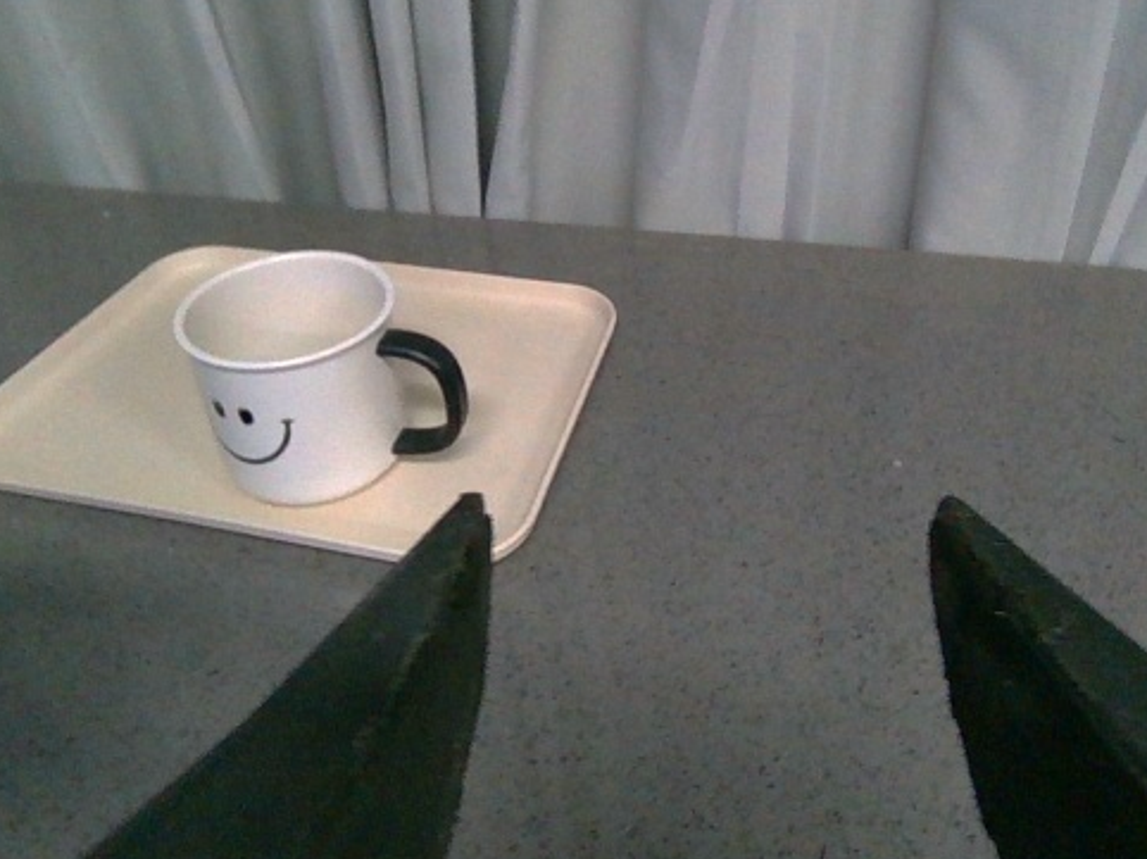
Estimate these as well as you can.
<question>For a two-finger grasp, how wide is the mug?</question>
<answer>Roughly 90 millimetres.</answer>
